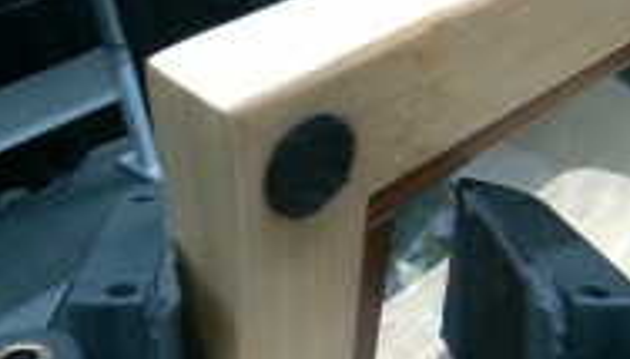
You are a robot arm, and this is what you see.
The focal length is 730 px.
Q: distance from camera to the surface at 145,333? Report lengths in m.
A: Approx. 0.08 metres
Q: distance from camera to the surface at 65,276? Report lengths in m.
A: Approx. 1.74 metres
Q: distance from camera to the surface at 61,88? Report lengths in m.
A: Approx. 1.95 metres
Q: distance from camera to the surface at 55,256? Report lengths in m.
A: Approx. 1.82 metres
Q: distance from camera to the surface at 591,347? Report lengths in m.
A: Approx. 0.08 metres
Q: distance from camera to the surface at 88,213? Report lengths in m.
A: Approx. 2.00 metres
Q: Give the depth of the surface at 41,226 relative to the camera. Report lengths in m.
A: Approx. 1.96 metres
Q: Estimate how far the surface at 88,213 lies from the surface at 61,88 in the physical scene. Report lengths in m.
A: Approx. 0.34 metres
